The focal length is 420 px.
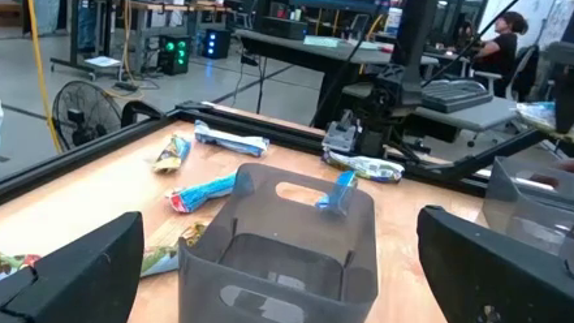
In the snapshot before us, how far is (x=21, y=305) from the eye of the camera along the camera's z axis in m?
0.058

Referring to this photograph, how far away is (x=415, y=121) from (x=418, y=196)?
410 mm

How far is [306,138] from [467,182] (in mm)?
288

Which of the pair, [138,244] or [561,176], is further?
[561,176]

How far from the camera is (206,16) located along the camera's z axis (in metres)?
4.727

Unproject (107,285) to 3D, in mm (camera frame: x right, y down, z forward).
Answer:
(-36, 25, 81)

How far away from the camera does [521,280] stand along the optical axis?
0.077m

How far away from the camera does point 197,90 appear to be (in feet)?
11.954

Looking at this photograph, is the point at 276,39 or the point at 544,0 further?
the point at 544,0

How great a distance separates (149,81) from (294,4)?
278.2cm

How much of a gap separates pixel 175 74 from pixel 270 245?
406.2 centimetres

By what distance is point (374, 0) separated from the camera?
1.582m

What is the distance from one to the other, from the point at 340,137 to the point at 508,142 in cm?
26.8

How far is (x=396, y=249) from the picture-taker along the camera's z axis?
51.8 cm

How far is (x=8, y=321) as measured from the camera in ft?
0.176

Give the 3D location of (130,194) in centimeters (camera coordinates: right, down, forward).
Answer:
(-19.1, 4.1, 49.8)

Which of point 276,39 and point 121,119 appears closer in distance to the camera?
point 121,119

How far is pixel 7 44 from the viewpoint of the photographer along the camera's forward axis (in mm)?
4287

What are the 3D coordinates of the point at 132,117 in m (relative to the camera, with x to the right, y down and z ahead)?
(-0.278, -0.078, 0.728)

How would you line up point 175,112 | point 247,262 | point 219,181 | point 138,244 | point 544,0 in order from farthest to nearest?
point 544,0
point 175,112
point 219,181
point 247,262
point 138,244

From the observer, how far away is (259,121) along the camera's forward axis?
84.9 centimetres

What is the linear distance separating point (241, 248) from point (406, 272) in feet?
0.599

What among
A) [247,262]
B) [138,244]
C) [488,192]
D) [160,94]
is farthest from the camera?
[160,94]
